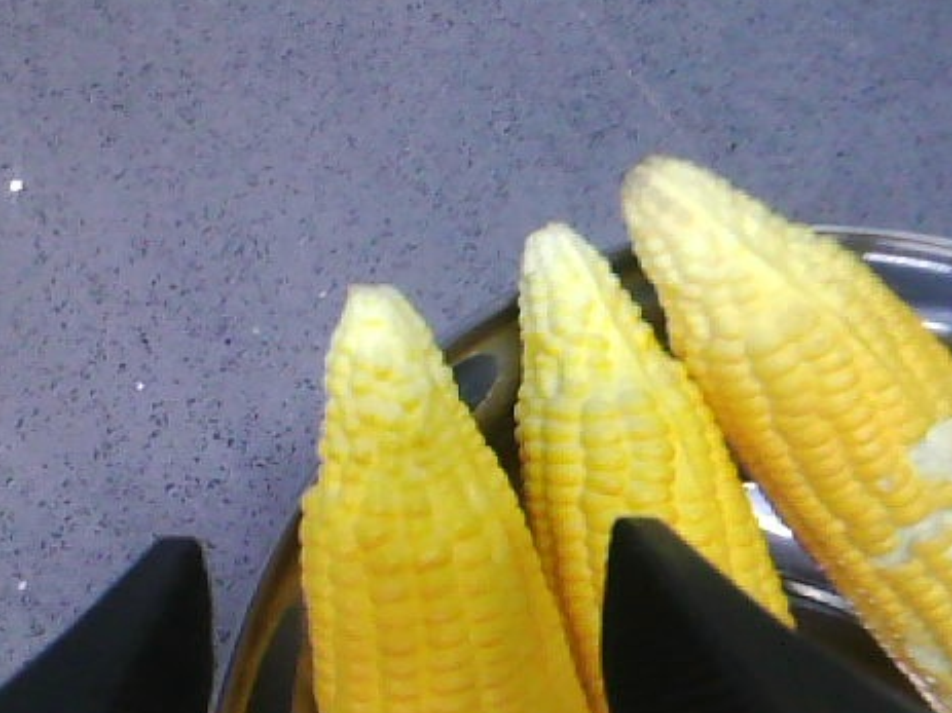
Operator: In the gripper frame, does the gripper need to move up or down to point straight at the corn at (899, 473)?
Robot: down
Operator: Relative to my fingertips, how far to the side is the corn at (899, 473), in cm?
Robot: 9.3 to the right
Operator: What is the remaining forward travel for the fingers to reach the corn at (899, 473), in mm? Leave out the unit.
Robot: 65
